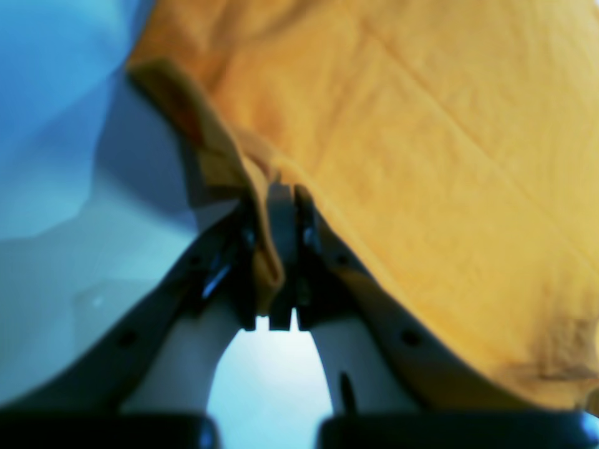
Please identify which of the point at (394,176) and the point at (361,366) is nearest the camera.
A) the point at (361,366)
B) the point at (394,176)
-> A
What's the camera depth reading for the point at (337,143)?
A) 18 cm
B) 30 cm
C) 52 cm
D) 89 cm
-> A
Depth-wise, which is further back, the point at (480,47) or the point at (109,46)?
A) the point at (480,47)
B) the point at (109,46)
-> A
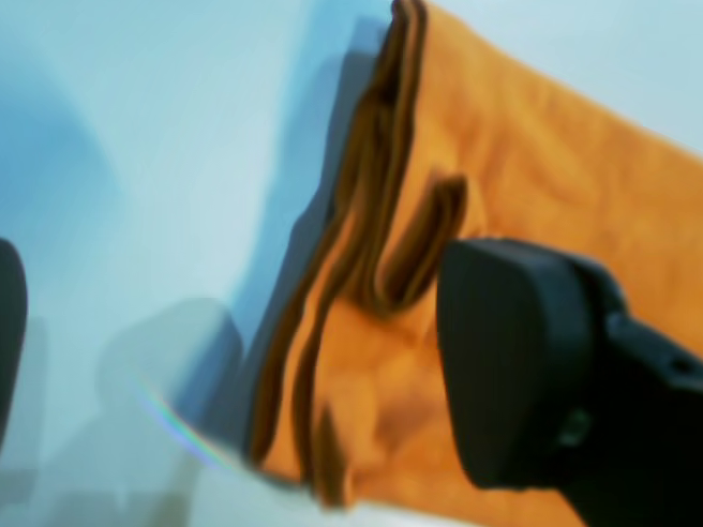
Please identify which of the point at (683,269) and the point at (408,229) is nearest the camera.
A) the point at (408,229)
B) the point at (683,269)
-> A
What's the camera depth reading for the point at (531,175)?
A) 45 cm
B) 21 cm
-> B
Depth-wise, which is further back, the point at (280,480) or the point at (598,107)?
A) the point at (280,480)
B) the point at (598,107)
-> B
